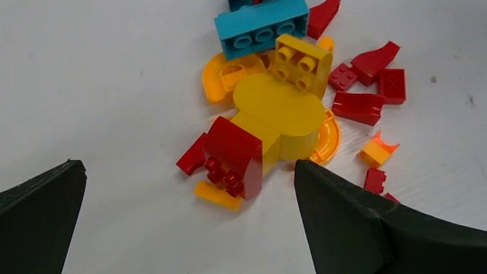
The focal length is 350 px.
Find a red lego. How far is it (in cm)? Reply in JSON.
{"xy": [323, 13], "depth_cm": 27.1}
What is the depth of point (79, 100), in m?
0.31
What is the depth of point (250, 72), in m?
0.26
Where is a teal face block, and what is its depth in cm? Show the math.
Pixel: (250, 29)
Edge pixels: (220, 38), (308, 13)
Apparent size = sqrt((308 - 220)^2 + (38 - 13)^2) = 91 px
Actual size: about 6.2 cm
Distance = focal length * actual size / apparent size = 350 * 6.2 / 91 = 23.8 cm
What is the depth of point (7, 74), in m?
0.33
